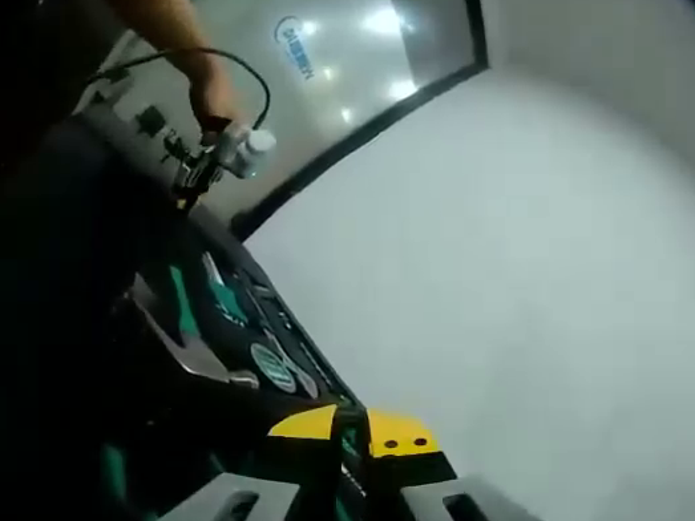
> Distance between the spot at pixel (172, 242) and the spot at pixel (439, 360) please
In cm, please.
~55.8 cm
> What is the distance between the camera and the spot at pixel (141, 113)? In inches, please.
About 21.4 in from the camera.
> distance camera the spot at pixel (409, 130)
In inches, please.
39.9 in or so.
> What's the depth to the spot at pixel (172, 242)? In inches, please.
9.0 in, roughly.
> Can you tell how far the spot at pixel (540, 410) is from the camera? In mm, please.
430 mm.
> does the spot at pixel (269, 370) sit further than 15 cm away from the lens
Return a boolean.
true
